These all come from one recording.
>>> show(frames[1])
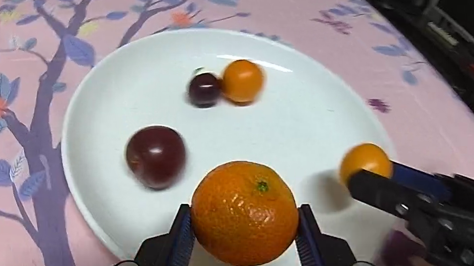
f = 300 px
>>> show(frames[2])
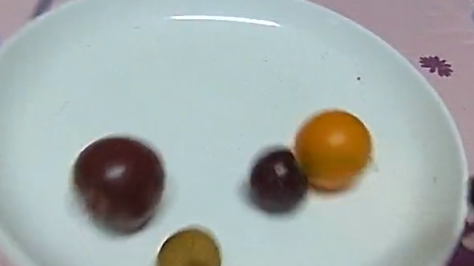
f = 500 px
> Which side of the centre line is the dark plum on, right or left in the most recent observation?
left
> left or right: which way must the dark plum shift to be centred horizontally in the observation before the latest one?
right
